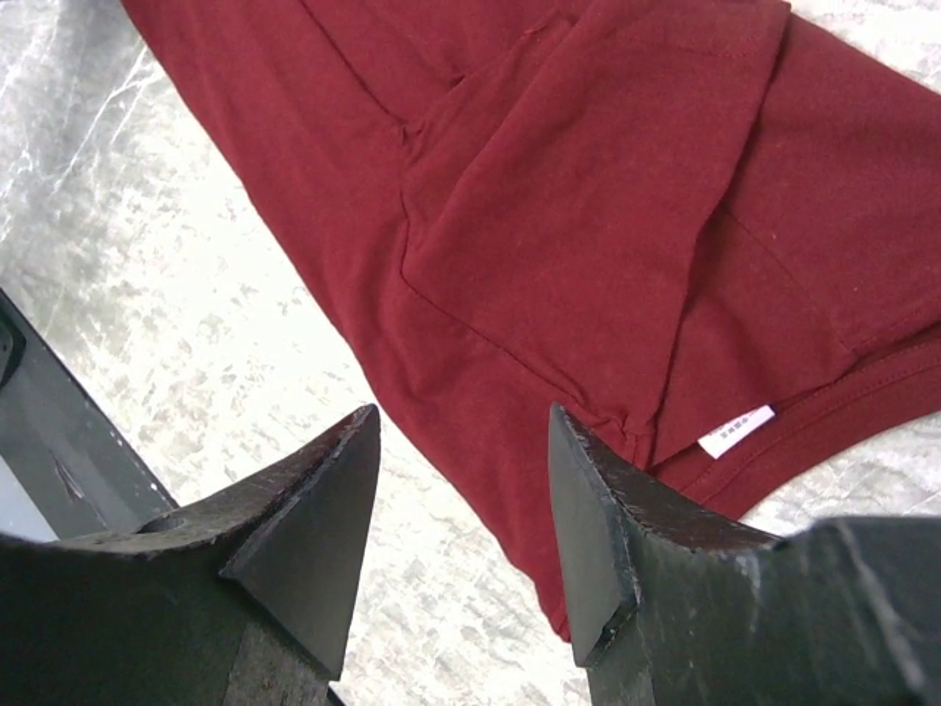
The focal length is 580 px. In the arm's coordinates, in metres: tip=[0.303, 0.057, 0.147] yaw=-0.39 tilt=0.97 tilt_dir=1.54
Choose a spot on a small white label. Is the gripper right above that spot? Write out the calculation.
Small white label: at (716, 441)
Where the gripper would land: (603, 393)
Gap right in the picture ≈ 0.048 m
Gap up in the picture ≈ -0.019 m
Picture right, in the arm's axes = (cos(yaw), sin(yaw)) = (cos(-0.39), sin(-0.39)) = (0.925, -0.380)
Picture up, in the arm's axes = (-sin(yaw), cos(yaw)) = (0.380, 0.925)
Move = gap right · picture right + gap up · picture up = 0.048 · (0.925, -0.380) + (-0.019) · (0.380, 0.925) = (0.037, -0.036) m
Target = tip + move = (0.303, 0.057) + (0.037, -0.036) = (0.340, 0.021) m
Length of the move = √(0.037² + (-0.036)²) = 0.052 m
Lined up (within 0.02 m)? 0.052 ≥ 0.02, so no
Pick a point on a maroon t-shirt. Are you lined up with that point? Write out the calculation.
Maroon t-shirt: at (652, 216)
Where the gripper would land: (603, 393)
Gap right in the picture ≈ 0.022 m
Gap up in the picture ≈ 0.078 m
Picture right, in the arm's axes = (cos(yaw), sin(yaw)) = (cos(-0.39), sin(-0.39)) = (0.925, -0.380)
Picture up, in the arm's axes = (-sin(yaw), cos(yaw)) = (0.380, 0.925)
Move = gap right · picture right + gap up · picture up = 0.022 · (0.925, -0.380) + 0.078 · (0.380, 0.925) = (0.050, 0.064) m
Target = tip + move = (0.303, 0.057) + (0.050, 0.064) = (0.353, 0.121) m
Length of the move = √(0.050² + 0.064²) = 0.081 m
Lined up (within 0.02 m)? 0.081 ≥ 0.02, so no
